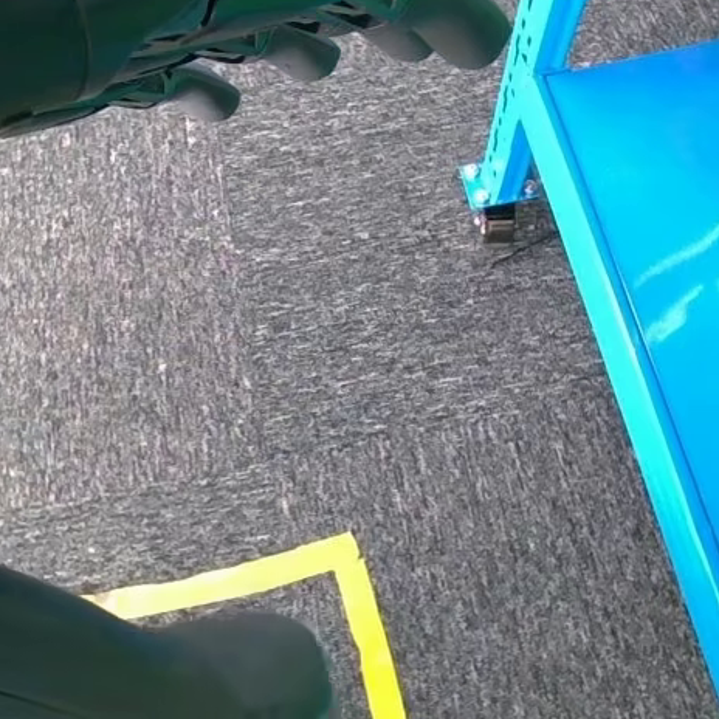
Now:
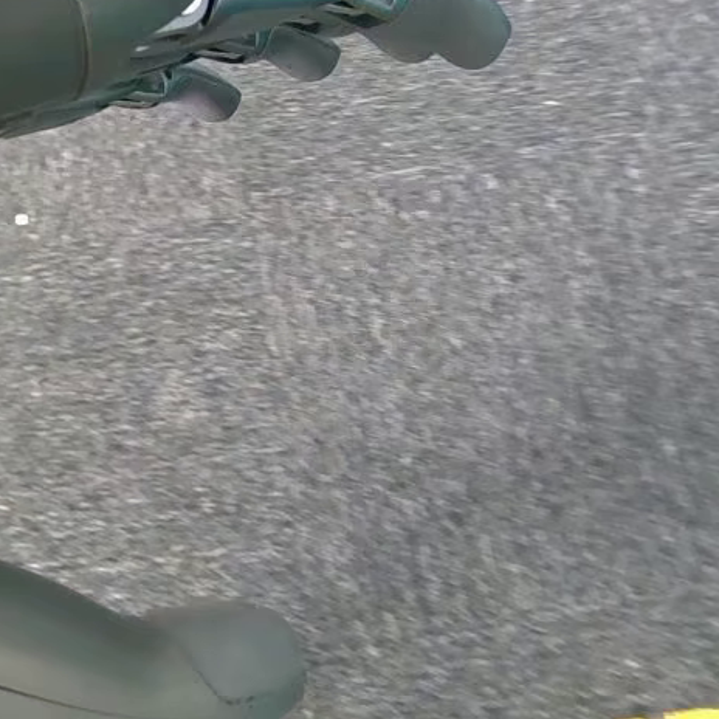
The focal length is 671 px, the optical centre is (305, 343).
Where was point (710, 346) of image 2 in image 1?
hidden
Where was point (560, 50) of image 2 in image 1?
out of view
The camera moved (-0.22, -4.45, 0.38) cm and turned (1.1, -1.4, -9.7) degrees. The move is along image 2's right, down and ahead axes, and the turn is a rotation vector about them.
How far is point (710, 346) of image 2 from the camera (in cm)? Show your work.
Match in image 1: hidden, so can't triangulate
Depth by eye ≈ 28.9 cm
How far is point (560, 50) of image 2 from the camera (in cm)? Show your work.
Match in image 1: out of view, so can't triangulate
Depth by eye ≈ 33.9 cm
